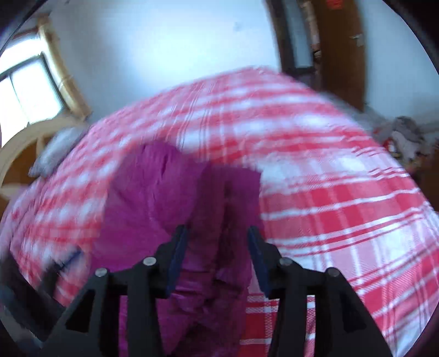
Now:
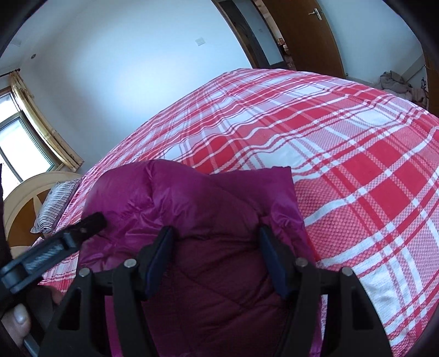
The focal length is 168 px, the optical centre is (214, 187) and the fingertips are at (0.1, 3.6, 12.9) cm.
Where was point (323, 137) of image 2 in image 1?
[306, 166]
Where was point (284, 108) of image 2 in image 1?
[290, 130]
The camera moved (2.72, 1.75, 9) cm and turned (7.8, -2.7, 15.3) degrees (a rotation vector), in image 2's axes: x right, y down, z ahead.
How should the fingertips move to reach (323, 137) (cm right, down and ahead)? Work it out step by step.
Same point in image 1: (306, 166)
Lens distortion: too large to triangulate
Depth ≈ 16.7 cm
Right of the camera ≈ 13.2 cm
Down from the camera ≈ -6.0 cm
Offset = (right, down, depth) - fingertips = (13.2, -6.0, 16.7) - (0.1, 3.6, 12.9) = (13.1, -9.6, 3.8) cm
Would the fingertips close on that exact spot? no
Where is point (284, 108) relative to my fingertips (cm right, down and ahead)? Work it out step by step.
Same point in image 1: (290, 130)
Lens distortion: too large to triangulate
Depth ≈ 26.1 cm
Right of the camera ≈ 12.7 cm
Down from the camera ≈ -14.3 cm
Offset = (right, down, depth) - fingertips = (12.7, -14.3, 26.1) - (0.1, 3.6, 12.9) = (12.6, -17.9, 13.2) cm
Would the fingertips close on that exact spot? no
